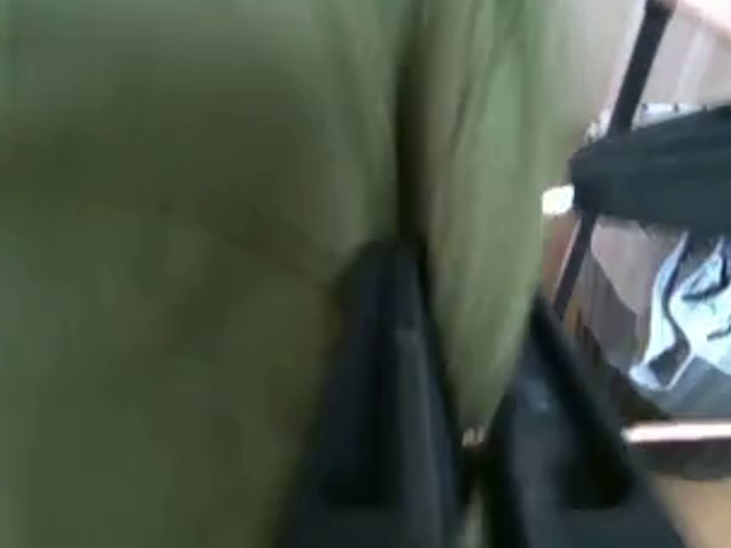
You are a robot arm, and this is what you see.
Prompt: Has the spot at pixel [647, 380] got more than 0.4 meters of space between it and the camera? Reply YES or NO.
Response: YES

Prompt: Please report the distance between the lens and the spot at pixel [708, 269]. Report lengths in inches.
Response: 30.9 inches

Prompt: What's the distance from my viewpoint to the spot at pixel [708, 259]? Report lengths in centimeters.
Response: 79.6 centimeters

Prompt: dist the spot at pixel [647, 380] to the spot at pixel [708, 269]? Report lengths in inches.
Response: 6.4 inches

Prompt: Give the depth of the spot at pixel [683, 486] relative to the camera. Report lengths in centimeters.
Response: 117.0 centimeters

